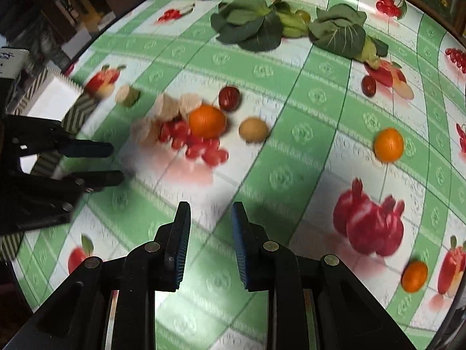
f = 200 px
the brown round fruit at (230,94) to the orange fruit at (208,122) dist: 4 cm.
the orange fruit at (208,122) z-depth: 17 cm.
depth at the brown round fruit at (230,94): 19 cm.
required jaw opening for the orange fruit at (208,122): 3 cm.
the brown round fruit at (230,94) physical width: 2 cm.
